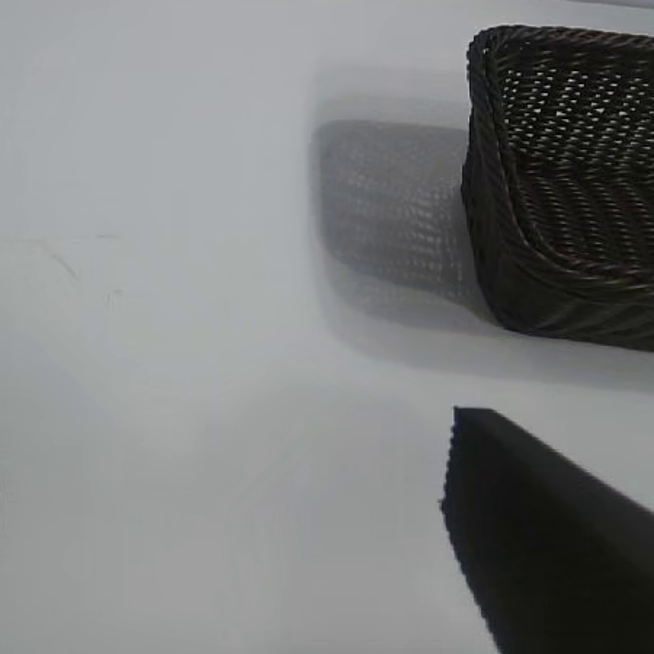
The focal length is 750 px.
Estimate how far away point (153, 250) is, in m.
0.46
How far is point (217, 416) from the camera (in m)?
0.39
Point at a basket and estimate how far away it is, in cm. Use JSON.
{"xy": [571, 189], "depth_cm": 51.0}
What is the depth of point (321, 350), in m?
0.42
